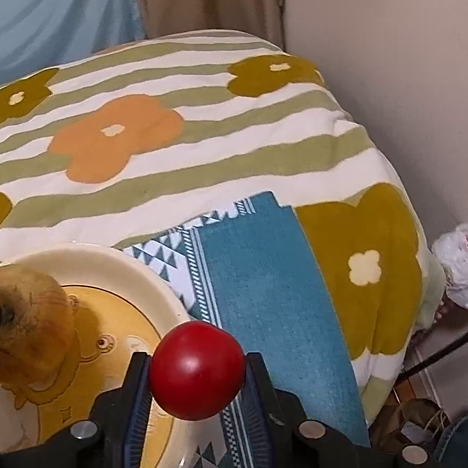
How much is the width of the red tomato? 2.9 cm
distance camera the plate 21.0 cm
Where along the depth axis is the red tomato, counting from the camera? 10.2 cm
